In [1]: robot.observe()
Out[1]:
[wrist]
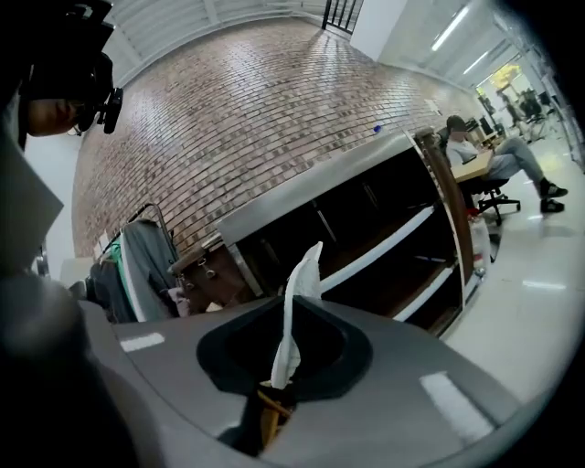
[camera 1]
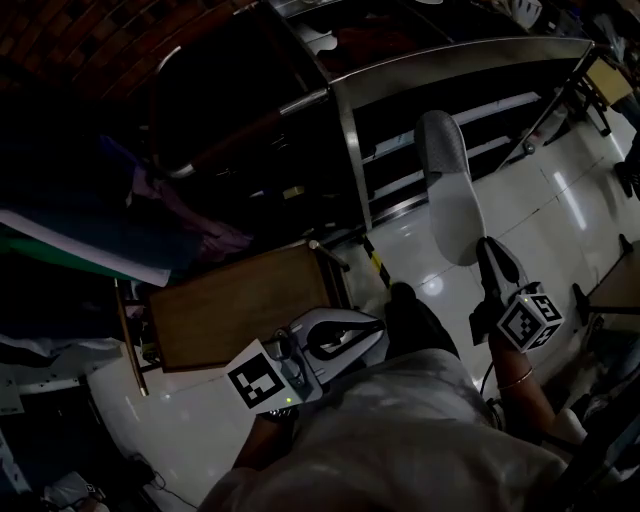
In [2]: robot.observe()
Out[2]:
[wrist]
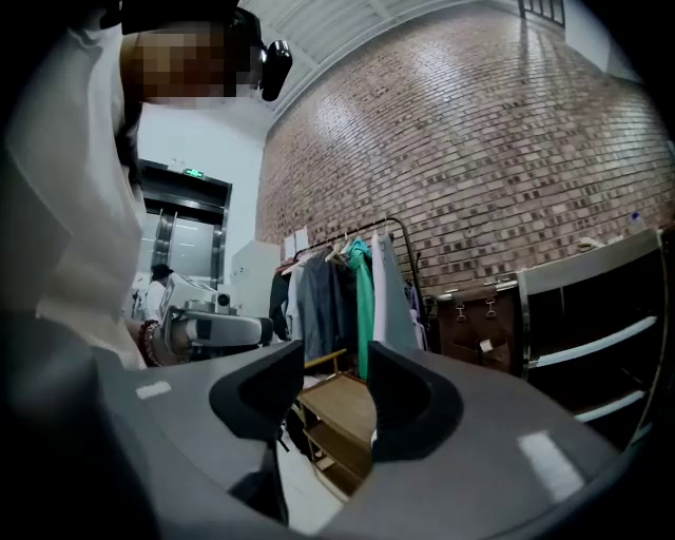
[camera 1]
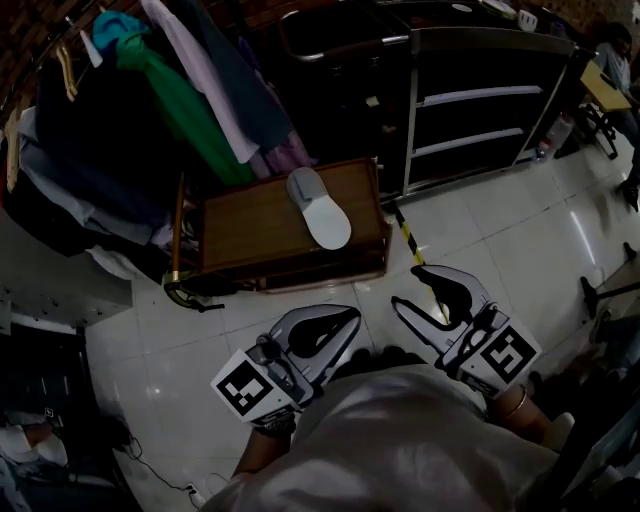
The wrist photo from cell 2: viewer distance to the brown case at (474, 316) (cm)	43
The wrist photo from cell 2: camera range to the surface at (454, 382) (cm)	4
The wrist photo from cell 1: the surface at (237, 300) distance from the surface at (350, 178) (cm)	48
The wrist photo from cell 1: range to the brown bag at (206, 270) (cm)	37
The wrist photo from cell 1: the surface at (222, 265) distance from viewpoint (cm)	38
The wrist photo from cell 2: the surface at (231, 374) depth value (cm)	5
